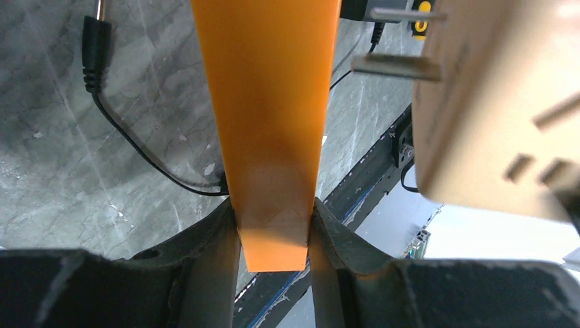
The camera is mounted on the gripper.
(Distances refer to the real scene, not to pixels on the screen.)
Prompt: How distant is pixel (429, 252) from pixel (423, 143)? Tell me briefly.
Response: Around 84.9 centimetres, point to point.

Prompt: I need to know which is nearer the camera, pixel (311, 29) or pixel (68, 73). Tell me briefly.
Response: Pixel (311, 29), by the look of it.

Prompt: I'm trying to figure out if pixel (27, 55) or pixel (507, 206) is closer to the camera. Which? Tell me briefly.
Response: Pixel (507, 206), by the look of it.

Prompt: the depth at pixel (429, 252)? Answer in a sentence.
Response: It's 80.8 centimetres away.

Prompt: What depth does the camera see pixel (423, 143) at? Answer in a sentence.
Response: It's roughly 7.5 centimetres from the lens.

Prompt: Are the camera and pixel (143, 112) separated by more than 20 centimetres? Return a boolean.
Response: false

Prompt: Give me the direct distance from pixel (68, 73) to pixel (507, 206). Tell me briefly.
Response: 14.4 centimetres

